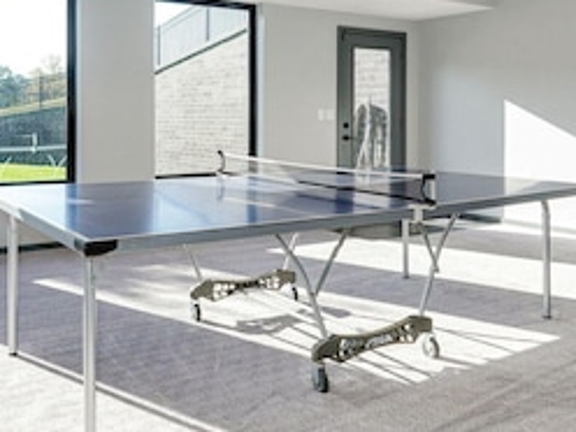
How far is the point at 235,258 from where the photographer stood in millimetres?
5400

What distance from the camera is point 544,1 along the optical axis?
259 inches

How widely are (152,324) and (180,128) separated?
322 centimetres

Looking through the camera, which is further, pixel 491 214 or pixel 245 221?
pixel 491 214

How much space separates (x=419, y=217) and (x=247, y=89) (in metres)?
4.47

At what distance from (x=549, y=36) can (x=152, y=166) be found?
4.04m

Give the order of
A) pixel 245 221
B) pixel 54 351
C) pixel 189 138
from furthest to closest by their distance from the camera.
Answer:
1. pixel 189 138
2. pixel 54 351
3. pixel 245 221

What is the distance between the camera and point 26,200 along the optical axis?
291cm

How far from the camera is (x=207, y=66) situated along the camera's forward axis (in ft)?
22.3

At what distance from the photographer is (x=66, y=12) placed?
5.65 meters

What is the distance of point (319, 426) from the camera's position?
2.58 m

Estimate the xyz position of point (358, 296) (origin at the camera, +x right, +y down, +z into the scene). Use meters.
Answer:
(0.43, 0.47, 4.30)

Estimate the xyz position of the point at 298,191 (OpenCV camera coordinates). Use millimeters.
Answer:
(45, -135, 3361)

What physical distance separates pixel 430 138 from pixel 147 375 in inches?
221

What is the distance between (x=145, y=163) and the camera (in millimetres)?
6170

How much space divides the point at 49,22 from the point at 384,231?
3.48m

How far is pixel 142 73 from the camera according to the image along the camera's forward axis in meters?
6.01

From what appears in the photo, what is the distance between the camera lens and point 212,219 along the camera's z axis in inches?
95.4

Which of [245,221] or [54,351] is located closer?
[245,221]

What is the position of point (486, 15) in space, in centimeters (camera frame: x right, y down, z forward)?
(211, -217, 714)

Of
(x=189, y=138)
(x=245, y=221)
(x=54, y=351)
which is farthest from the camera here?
(x=189, y=138)

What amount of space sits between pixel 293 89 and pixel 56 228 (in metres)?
5.11
